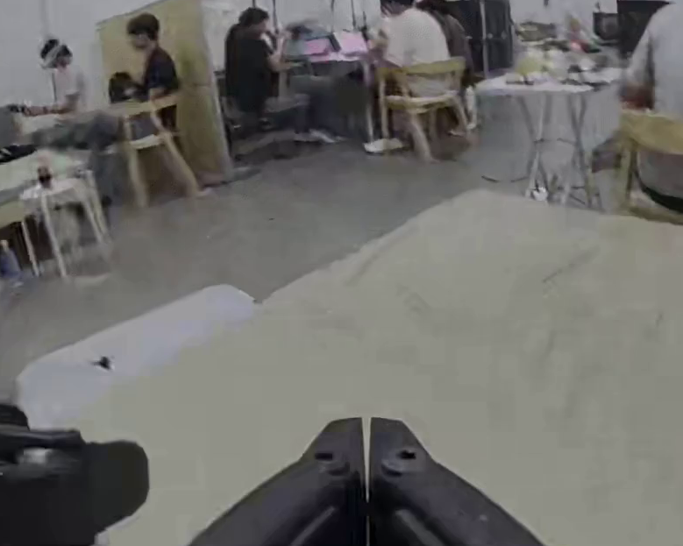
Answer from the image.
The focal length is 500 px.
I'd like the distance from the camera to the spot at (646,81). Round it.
44 in
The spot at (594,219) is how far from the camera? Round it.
41 in
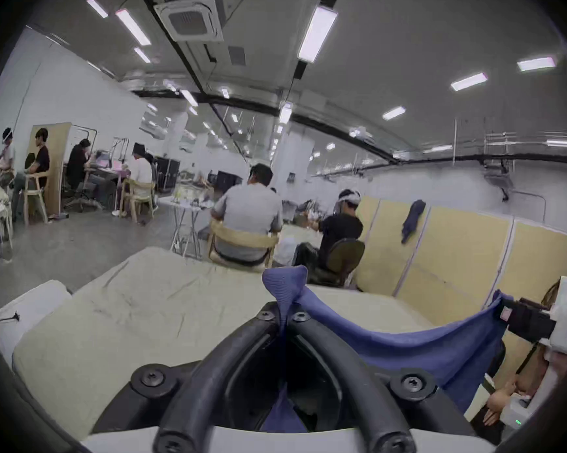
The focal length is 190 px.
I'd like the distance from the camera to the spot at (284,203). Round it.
255 in
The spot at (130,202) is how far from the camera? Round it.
93 in
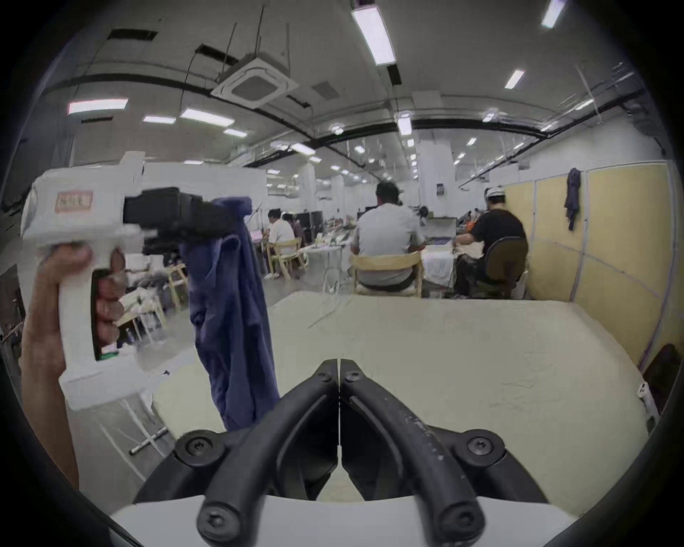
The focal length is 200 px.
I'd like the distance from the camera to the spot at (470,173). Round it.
210 in
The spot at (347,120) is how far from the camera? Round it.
216 in
